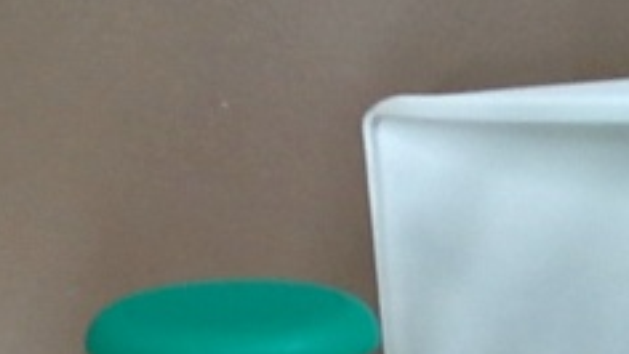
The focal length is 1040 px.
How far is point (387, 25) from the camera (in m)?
0.312
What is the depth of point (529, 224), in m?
0.256
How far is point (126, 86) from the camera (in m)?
0.328
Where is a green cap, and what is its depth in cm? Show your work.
Position in the image: (235, 334)
Edges: (86, 346), (377, 346)
Span in pixels = 377 - 86 = 291 px
Physical span ≈ 3.7 cm
Depth = focal length × physical span / span in pixels = 1040 × 3.7 / 291 = 13.2 cm
